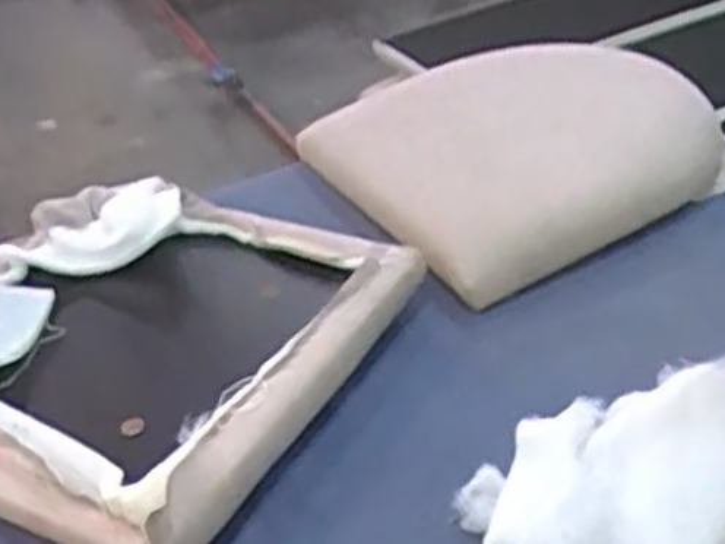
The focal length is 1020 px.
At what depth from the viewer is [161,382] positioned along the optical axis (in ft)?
3.34

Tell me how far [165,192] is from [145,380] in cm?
24.1

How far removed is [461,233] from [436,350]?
15.4 centimetres

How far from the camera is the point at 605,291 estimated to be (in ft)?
3.64

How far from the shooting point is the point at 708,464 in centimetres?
75.8

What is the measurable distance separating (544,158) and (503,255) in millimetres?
173

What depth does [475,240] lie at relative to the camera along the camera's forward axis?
1.13m

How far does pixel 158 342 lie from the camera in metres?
1.07

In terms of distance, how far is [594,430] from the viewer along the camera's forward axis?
85.2cm

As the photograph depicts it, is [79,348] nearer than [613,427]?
No

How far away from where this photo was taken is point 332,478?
910 mm

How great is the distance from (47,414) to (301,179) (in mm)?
477

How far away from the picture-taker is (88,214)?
1.16 metres

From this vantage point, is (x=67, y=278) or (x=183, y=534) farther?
(x=67, y=278)

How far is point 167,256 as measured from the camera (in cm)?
111.5

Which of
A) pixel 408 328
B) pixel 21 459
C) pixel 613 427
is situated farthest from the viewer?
pixel 408 328

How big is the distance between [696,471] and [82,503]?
0.49 meters

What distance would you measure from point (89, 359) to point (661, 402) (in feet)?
1.89

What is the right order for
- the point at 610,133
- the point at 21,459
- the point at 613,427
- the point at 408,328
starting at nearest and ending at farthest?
the point at 613,427 → the point at 21,459 → the point at 408,328 → the point at 610,133

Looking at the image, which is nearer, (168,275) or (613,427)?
(613,427)

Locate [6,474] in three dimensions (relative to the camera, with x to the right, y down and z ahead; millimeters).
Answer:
(-319, 181, 918)

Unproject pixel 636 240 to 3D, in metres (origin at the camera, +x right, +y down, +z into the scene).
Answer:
(0.308, -0.035, 1.141)

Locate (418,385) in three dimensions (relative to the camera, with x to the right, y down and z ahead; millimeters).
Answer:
(56, 112, 1010)
